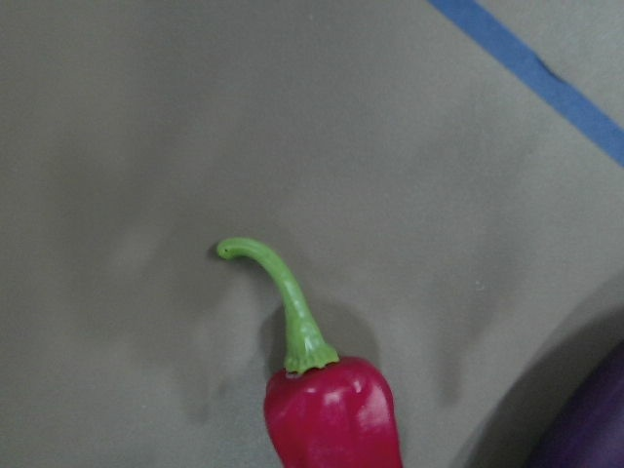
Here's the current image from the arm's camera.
What's the distance between the spot at pixel (95, 200) and the spot at pixel (17, 364) (cm)?
=> 6.8 centimetres
At what distance from the camera does the spot at pixel (262, 447) appear (cm)?
=> 17.4 centimetres
What's the depth of the spot at pixel (283, 76) in this frame (cm)?
=> 15.2 centimetres
Give me the range from the camera to the spot at pixel (502, 31). [cm]
=> 15.3 centimetres
Under 42 centimetres from the camera, the spot at pixel (616, 268)?
=> yes
Looking at this photo, what's the depth of the spot at pixel (17, 364) (cm)?
=> 16.3 centimetres
